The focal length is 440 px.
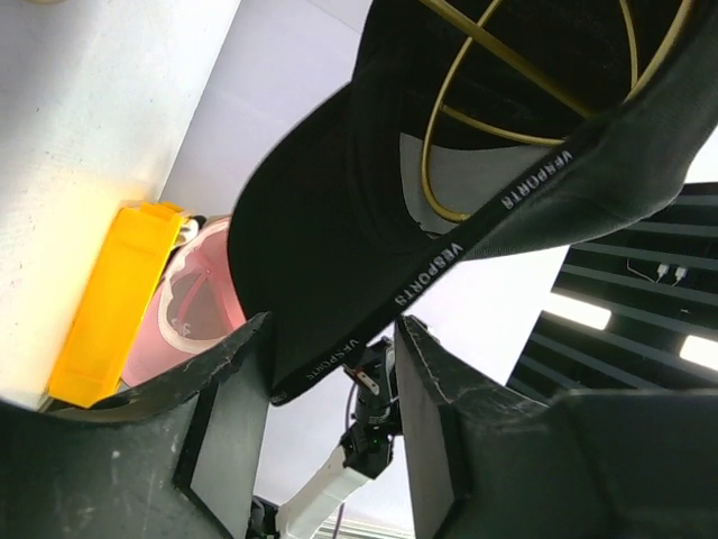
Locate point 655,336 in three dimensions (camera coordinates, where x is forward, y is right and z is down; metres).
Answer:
(2.112, 1.478, 0.302)

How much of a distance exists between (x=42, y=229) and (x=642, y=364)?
248.9 centimetres

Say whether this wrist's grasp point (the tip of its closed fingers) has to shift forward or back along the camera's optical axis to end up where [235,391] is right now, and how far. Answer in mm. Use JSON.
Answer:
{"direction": "back", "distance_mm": 50}

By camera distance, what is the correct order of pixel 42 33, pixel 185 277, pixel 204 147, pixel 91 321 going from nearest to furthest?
pixel 42 33 → pixel 91 321 → pixel 185 277 → pixel 204 147

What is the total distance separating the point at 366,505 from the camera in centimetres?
108.3

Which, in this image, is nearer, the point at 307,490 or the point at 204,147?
the point at 307,490

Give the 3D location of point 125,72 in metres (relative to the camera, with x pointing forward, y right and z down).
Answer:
(0.288, -0.149, -0.133)

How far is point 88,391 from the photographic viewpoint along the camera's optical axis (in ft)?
1.55

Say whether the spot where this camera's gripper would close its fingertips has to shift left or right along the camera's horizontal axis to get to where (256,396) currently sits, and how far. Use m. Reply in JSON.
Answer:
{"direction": "left", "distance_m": 0.020}

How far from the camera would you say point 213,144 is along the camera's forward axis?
0.85 m

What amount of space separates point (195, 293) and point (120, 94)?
470mm

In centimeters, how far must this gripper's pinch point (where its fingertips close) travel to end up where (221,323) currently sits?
61.1

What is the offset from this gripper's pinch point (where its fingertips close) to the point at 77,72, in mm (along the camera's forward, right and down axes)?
(64, -128, -115)

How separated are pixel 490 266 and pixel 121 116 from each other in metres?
0.93

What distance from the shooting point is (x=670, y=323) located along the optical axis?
2.08 m

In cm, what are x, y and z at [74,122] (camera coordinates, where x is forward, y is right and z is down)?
(23.7, -15.0, -8.2)

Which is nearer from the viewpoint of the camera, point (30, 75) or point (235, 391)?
point (235, 391)

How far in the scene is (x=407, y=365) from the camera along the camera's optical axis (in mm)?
113

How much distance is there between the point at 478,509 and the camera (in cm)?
6.0

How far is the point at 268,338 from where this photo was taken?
0.14 metres

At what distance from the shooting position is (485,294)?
1098 millimetres

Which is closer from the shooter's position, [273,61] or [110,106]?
[110,106]

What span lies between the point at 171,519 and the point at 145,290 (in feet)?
1.46

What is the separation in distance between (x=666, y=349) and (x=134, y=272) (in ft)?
7.71

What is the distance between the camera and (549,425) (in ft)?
0.13

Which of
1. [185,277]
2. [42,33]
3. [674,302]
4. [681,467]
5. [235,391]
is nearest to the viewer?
[681,467]

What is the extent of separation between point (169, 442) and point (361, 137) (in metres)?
0.17
